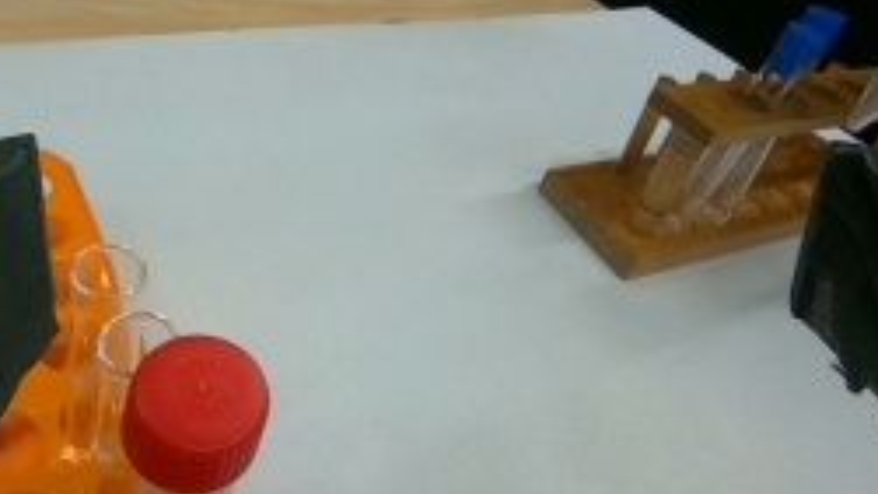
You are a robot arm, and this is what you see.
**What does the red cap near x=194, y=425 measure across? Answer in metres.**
0.020 m

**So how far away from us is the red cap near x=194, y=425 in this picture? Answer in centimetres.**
10.5 cm

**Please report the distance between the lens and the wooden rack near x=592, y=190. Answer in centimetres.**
37.8 cm

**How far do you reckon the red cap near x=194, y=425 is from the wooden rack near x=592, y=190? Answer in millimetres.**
309 mm

